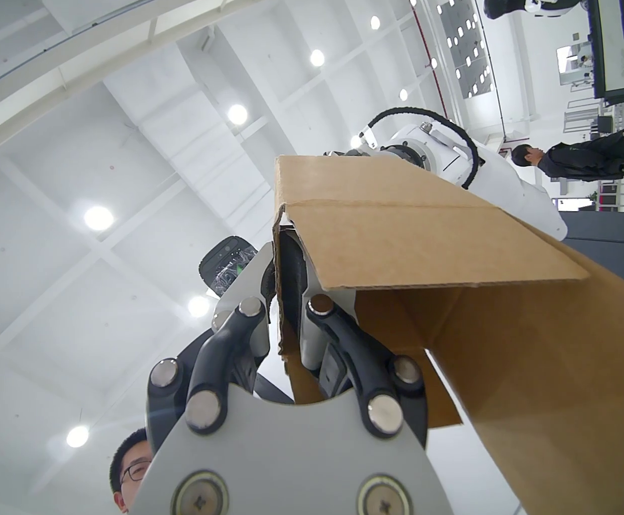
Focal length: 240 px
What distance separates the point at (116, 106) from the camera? 329.8 centimetres
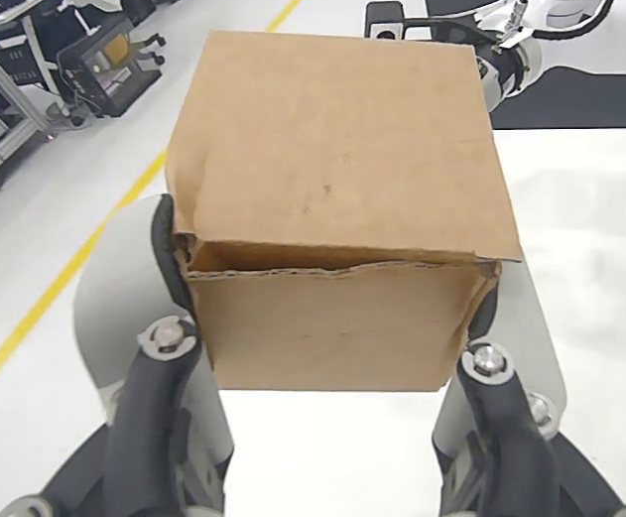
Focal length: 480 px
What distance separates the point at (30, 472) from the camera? 150.2 centimetres
